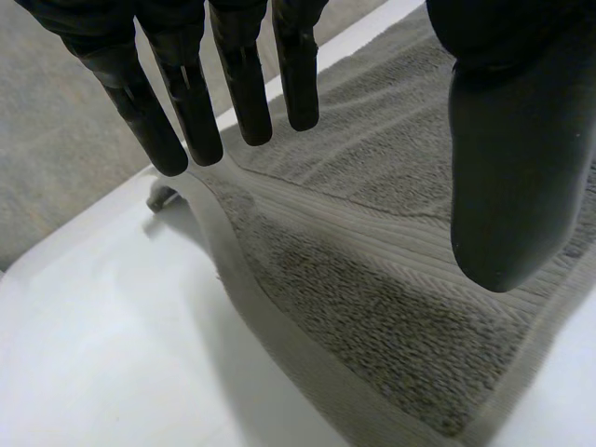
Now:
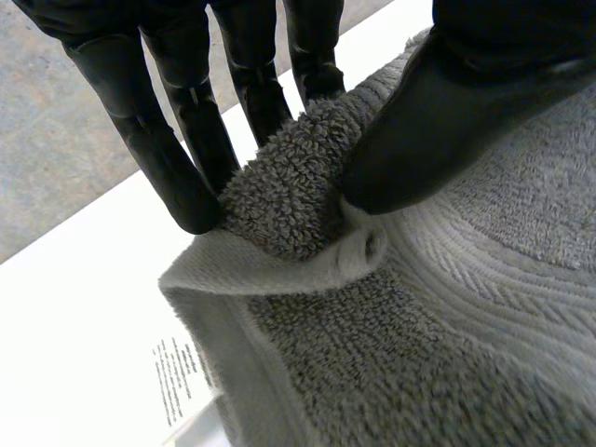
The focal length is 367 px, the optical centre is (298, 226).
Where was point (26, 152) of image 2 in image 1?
[65, 144]
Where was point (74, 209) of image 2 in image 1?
[104, 192]
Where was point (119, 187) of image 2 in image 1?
[141, 173]
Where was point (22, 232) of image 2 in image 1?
[62, 211]
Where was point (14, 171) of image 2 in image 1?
[56, 160]
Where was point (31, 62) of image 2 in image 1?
[69, 69]
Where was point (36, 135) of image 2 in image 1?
[74, 129]
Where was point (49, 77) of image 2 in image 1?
[84, 81]
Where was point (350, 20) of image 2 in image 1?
[338, 24]
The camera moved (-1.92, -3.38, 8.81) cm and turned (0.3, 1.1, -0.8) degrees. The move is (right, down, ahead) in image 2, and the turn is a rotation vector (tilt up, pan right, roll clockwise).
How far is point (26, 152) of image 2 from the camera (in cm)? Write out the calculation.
In image 1: (65, 144)
Lens distortion: small
Without the rotation = (65, 144) rotated by (-0.3, -1.1, 0.8) degrees = (56, 142)
Disparity in x = 56 - 26 = 30 px
Pixels from centre = 56 - 298 = -242 px
Depth = (focal length * move right - pixels from centre * move ahead) / disparity = (367 * (-1.92) - (-242) * 8.81) / 30 = (-704.64 - (-2132.02)) / 30 = 1427.38 / 30 = 47.6 cm
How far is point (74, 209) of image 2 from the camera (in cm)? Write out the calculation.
In image 1: (104, 192)
Lens distortion: small
Without the rotation = (104, 192) rotated by (-0.3, -1.1, 0.8) degrees = (95, 191)
Disparity in x = 95 - 74 = 21 px
Pixels from centre = 95 - 298 = -203 px
Depth = (focal length * move right - pixels from centre * move ahead) / disparity = (367 * (-1.92) - (-203) * 8.81) / 21 = (-704.64 - (-1788.43)) / 21 = 1083.79 / 21 = 51.6 cm
